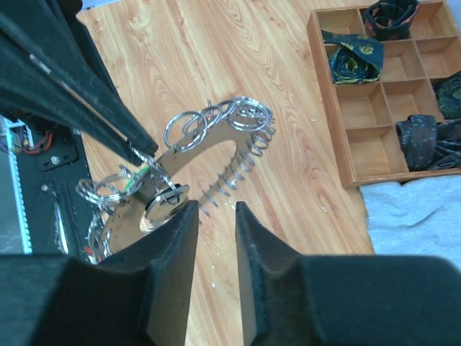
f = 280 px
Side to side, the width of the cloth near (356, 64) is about 88 millimeters.
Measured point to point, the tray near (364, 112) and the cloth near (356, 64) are 87 millimeters apart.
